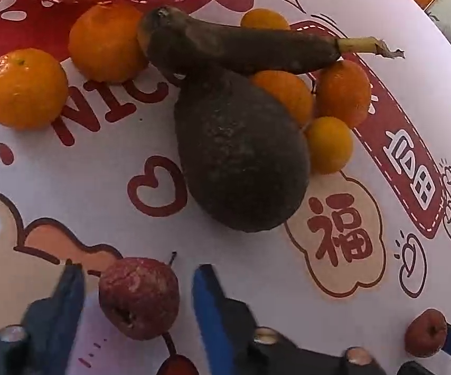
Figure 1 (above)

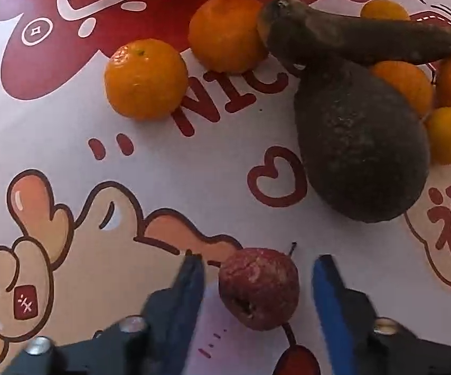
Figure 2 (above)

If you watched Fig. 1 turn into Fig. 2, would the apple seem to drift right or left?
right
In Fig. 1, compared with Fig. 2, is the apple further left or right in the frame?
left
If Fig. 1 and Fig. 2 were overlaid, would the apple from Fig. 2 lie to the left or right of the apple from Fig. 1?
right
